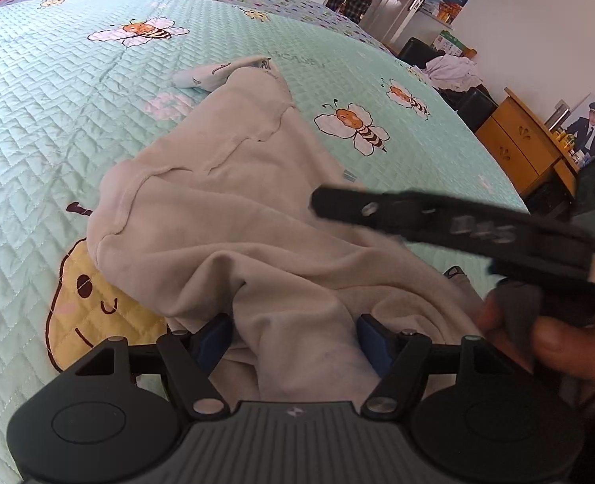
the spot at pixel 259,44 vs the spot at pixel 345,70 farther: the spot at pixel 345,70
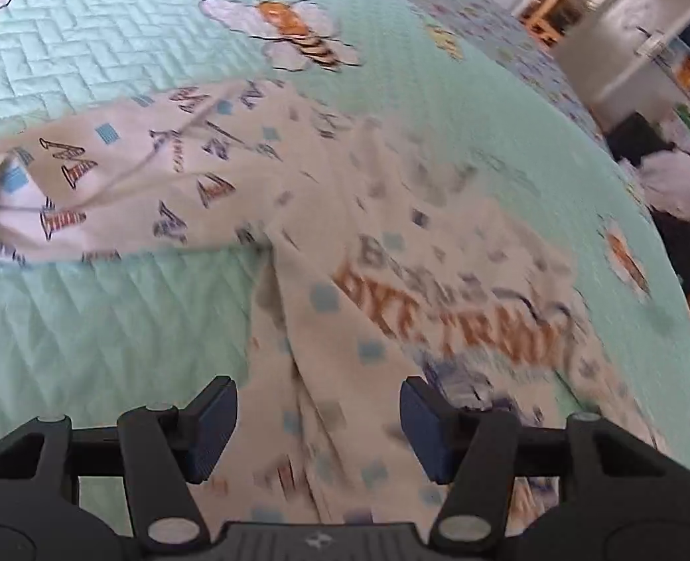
the spot at pixel 431,415 vs the spot at pixel 56,143 farther: the spot at pixel 56,143
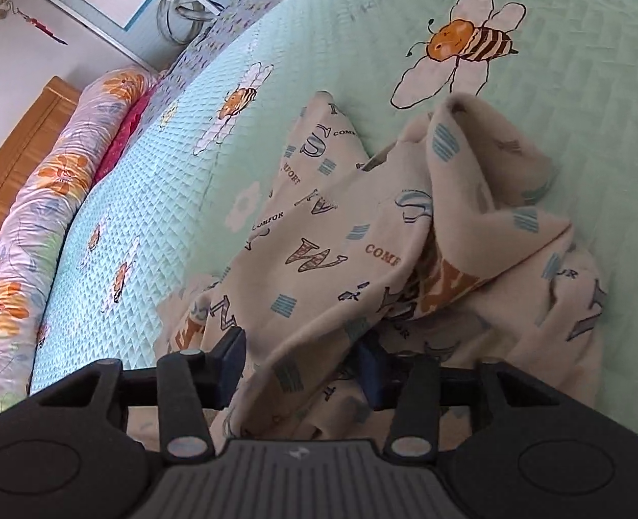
the spot at pixel 63,133 vs the spot at pixel 438,321 farther: the spot at pixel 63,133
